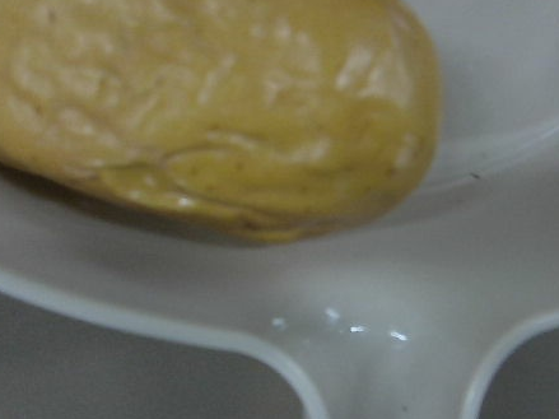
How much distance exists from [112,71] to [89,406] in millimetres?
119

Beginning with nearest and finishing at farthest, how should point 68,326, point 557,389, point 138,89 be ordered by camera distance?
point 138,89
point 68,326
point 557,389

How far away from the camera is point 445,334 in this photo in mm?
111

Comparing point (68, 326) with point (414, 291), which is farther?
point (68, 326)

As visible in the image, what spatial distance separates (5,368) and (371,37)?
0.456ft

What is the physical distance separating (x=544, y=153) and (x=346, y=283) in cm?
7.2

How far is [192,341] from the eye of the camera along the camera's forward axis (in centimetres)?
9.4

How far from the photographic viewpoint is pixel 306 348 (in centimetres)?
10.3

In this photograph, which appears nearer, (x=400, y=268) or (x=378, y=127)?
(x=378, y=127)

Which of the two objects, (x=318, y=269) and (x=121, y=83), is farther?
(x=318, y=269)

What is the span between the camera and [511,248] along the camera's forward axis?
0.410 feet

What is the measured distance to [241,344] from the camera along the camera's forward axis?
0.096 metres

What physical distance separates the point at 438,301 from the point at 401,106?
0.040 m

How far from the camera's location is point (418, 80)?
10.5 cm

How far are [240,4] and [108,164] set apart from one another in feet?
0.113

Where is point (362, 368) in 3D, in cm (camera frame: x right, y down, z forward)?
(1.5, 3.0, 10.9)

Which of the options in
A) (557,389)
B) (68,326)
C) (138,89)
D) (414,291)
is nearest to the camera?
(138,89)

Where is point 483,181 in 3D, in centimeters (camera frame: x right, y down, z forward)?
(5.3, -0.7, 15.0)

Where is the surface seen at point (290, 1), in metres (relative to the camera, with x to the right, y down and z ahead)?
(0.002, -0.035, 0.101)

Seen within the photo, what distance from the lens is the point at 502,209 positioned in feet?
0.455

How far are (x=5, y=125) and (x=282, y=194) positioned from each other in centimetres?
4.7

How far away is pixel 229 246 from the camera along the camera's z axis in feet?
0.390

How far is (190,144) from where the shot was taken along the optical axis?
98mm
